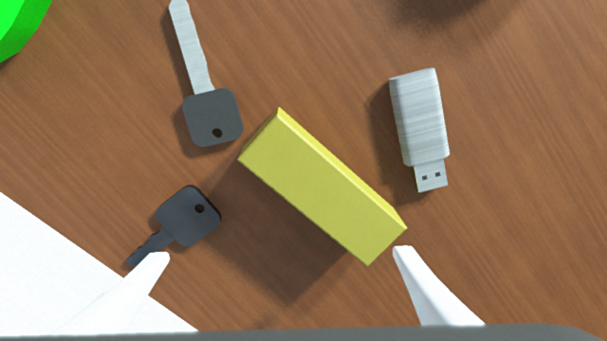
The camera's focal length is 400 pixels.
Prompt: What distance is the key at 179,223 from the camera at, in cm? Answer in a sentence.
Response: The depth of the key at 179,223 is 16.2 cm.

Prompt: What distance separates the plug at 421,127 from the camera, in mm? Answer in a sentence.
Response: The plug at 421,127 lies at roughly 150 mm from the camera.

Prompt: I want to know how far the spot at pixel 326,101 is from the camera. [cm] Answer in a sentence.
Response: Relative to the camera, the spot at pixel 326,101 sits at a depth of 15.4 cm.

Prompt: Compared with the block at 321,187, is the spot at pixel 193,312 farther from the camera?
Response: Yep.

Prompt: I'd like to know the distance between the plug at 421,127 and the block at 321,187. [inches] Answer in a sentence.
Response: The Euclidean distance from the plug at 421,127 to the block at 321,187 measures 1.8 in.

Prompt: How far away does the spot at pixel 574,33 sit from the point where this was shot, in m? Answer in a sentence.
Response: From the lens, the spot at pixel 574,33 is about 0.151 m away.

